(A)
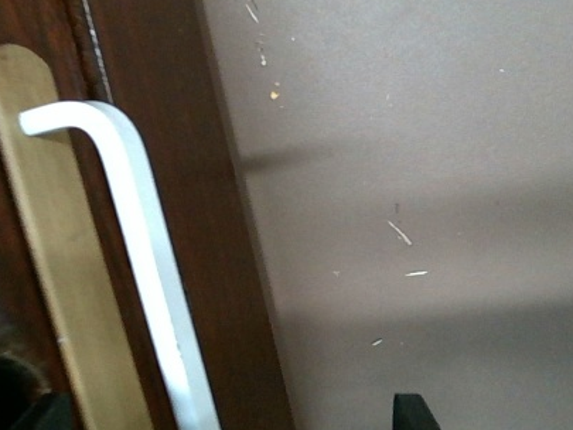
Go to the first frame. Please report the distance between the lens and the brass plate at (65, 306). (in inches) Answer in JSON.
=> {"result_in": 6}
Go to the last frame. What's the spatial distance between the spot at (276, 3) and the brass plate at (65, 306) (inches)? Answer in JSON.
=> {"result_in": 8}
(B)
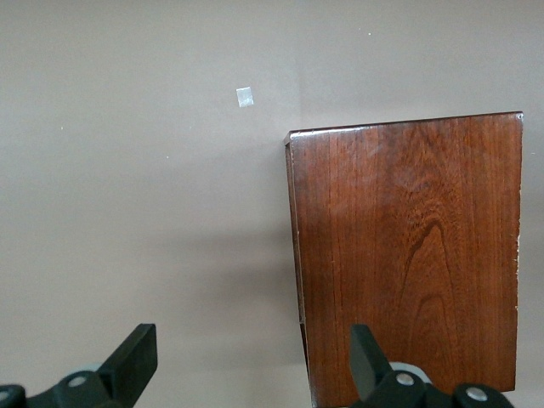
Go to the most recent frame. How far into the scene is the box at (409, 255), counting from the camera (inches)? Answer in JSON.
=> {"result_in": 15}
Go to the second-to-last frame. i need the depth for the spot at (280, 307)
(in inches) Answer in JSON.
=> {"result_in": 13}
